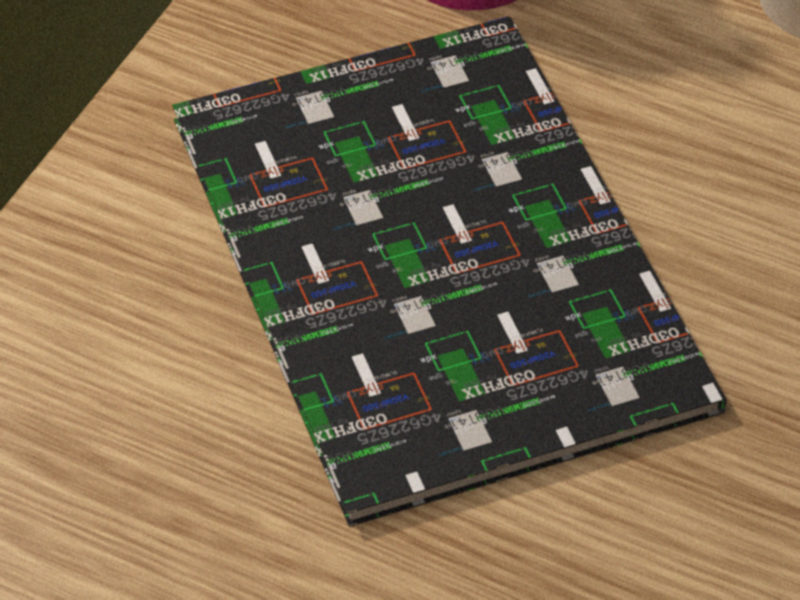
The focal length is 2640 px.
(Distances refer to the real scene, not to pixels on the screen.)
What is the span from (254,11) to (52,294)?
171 millimetres

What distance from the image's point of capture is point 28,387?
983 mm

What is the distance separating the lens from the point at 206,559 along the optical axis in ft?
3.058

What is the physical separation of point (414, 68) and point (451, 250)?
0.327ft

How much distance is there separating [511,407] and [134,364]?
0.144 meters

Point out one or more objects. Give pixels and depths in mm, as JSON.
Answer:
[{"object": "book", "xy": [441, 269], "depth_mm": 1006}]

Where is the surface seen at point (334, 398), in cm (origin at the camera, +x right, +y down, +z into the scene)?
(-2.4, 3.6, 96.6)

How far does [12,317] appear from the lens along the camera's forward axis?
39.55 inches

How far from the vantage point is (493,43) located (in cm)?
108.5

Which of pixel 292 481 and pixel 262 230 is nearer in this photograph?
pixel 292 481

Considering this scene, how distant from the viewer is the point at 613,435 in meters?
0.961

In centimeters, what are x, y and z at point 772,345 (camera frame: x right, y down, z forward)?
(14.0, 1.7, 99.3)

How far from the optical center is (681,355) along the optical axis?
978mm

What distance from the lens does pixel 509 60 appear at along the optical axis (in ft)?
3.537

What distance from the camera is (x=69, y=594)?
36.34 inches

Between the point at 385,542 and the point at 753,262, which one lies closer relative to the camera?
the point at 385,542

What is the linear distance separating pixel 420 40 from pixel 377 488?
228mm

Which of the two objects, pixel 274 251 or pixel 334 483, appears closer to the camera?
pixel 334 483
